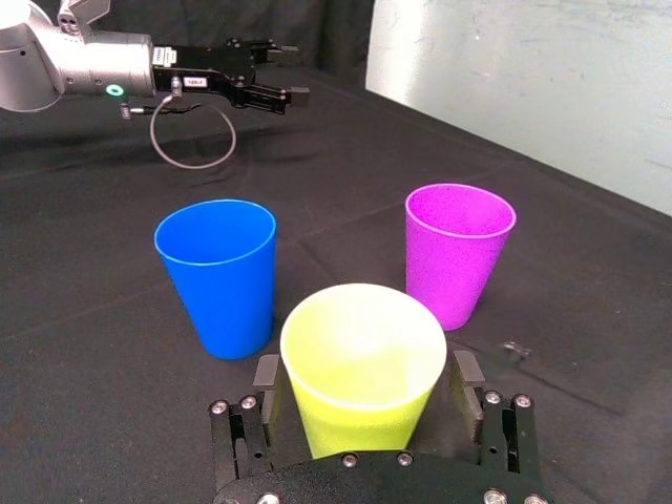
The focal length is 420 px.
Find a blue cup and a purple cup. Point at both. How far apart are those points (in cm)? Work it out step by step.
Blue cup: pixel (215, 246), depth ≈ 25.6 cm
Purple cup: pixel (460, 225), depth ≈ 28.1 cm
Gap across the image ≈ 16.0 cm
Depth gap = 28.1 − 25.6 = 2.5 cm
Distance = √(gap across the image² + depth gap²) = √(16.0² + 2.5²) = 16.2 cm
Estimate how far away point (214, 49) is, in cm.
41.8
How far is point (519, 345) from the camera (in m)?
0.266
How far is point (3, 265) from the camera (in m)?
0.322
